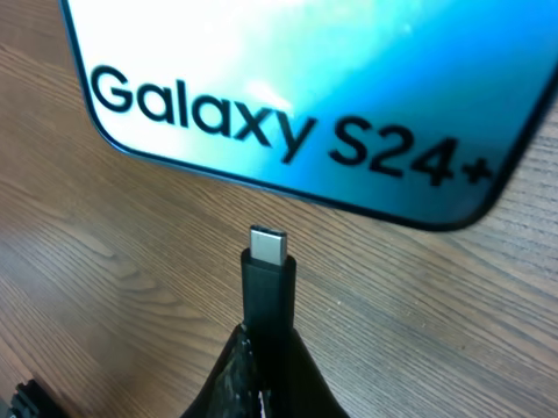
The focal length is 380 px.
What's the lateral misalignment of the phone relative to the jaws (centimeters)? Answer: Right: 1.2 cm.
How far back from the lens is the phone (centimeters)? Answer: 5.3 cm.
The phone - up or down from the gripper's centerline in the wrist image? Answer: Up.
